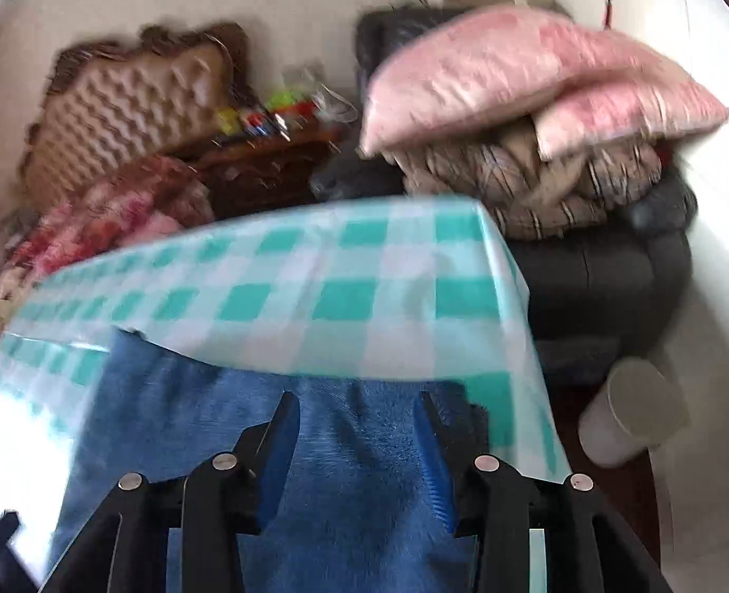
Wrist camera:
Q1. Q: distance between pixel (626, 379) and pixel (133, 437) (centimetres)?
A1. 93.5 centimetres

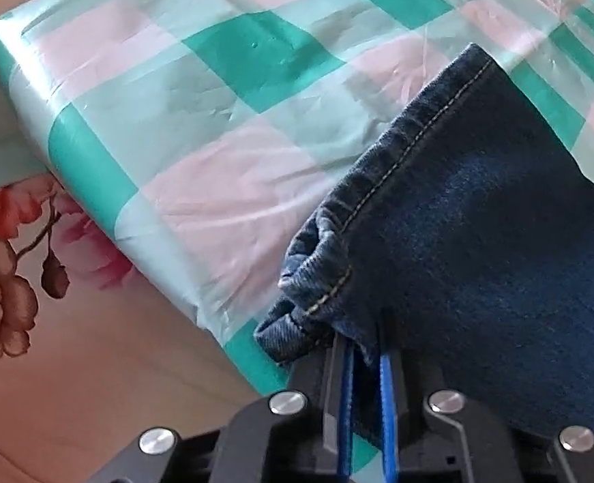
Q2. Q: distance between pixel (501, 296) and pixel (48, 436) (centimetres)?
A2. 25.4 centimetres

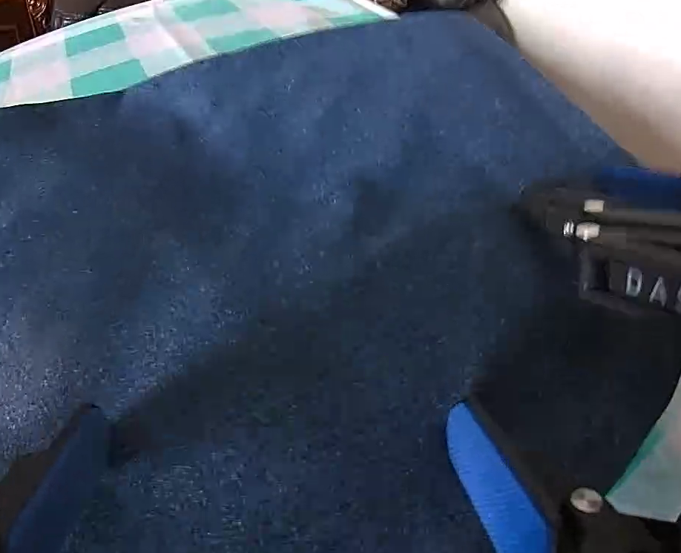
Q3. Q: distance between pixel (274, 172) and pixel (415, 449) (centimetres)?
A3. 11.9 centimetres

